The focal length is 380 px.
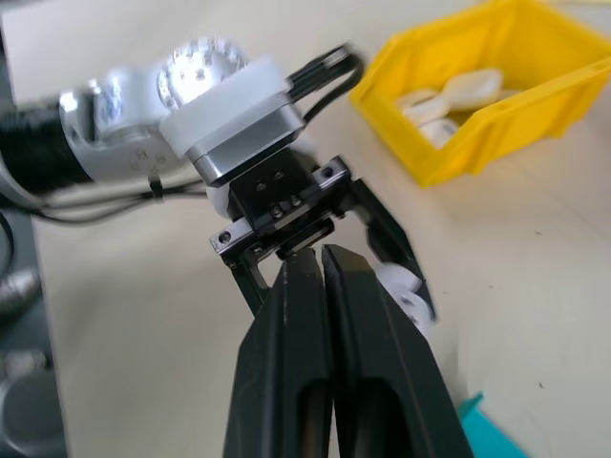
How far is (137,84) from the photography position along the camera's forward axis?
0.19m

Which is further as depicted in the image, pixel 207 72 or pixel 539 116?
pixel 539 116

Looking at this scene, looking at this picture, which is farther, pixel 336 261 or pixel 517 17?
pixel 517 17

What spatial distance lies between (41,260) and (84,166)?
5.54 inches

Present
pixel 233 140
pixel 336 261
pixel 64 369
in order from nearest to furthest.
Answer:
pixel 336 261
pixel 233 140
pixel 64 369

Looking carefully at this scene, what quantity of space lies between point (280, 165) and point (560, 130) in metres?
0.30

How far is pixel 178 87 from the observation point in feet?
0.56

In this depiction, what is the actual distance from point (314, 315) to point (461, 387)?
0.691 feet

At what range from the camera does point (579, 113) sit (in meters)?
0.34

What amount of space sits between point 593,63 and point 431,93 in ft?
0.41

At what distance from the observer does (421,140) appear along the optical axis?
29.9 centimetres

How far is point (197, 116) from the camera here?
0.519 ft

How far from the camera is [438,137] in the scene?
317 millimetres

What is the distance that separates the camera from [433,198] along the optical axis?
316 millimetres

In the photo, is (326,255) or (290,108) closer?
(326,255)

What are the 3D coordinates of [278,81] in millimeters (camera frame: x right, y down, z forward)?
(-9, -61, 157)

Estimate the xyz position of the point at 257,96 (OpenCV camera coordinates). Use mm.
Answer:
(-18, -54, 155)

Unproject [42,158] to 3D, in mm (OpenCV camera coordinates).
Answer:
(-149, -41, 216)

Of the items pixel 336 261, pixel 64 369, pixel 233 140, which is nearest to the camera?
pixel 336 261

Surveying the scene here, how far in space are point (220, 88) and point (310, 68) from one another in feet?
0.15

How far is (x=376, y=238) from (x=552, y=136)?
0.25 m

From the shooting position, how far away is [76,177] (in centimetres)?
23.0

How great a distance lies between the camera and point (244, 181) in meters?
0.18
